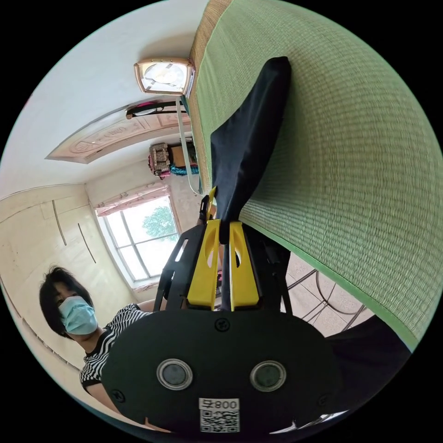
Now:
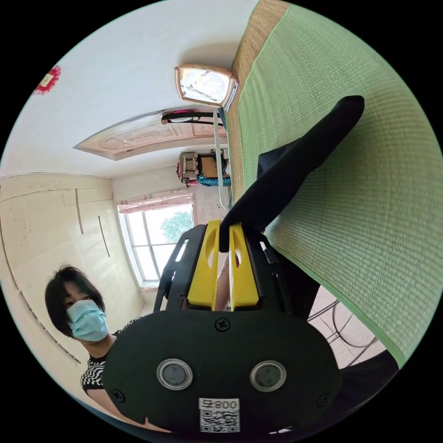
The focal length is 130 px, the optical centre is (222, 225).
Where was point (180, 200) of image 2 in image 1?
[156, 194]
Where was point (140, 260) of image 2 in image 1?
[126, 261]
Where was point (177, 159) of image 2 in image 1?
[148, 152]
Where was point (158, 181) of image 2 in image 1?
[132, 178]
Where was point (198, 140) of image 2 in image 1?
[166, 130]
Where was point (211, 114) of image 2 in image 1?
[174, 103]
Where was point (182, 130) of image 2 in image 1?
[149, 122]
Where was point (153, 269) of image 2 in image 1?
[141, 268]
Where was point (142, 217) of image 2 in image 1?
[121, 216]
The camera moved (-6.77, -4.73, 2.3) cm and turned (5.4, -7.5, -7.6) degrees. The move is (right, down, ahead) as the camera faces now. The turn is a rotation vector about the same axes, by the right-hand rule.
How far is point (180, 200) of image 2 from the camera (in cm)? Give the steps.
Same point in image 1: (156, 194)
Lens distortion: too large to triangulate
Depth ≈ 296.0 cm
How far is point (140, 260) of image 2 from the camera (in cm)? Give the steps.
Same point in image 1: (126, 261)
Lens distortion: too large to triangulate
Depth ≈ 350.8 cm
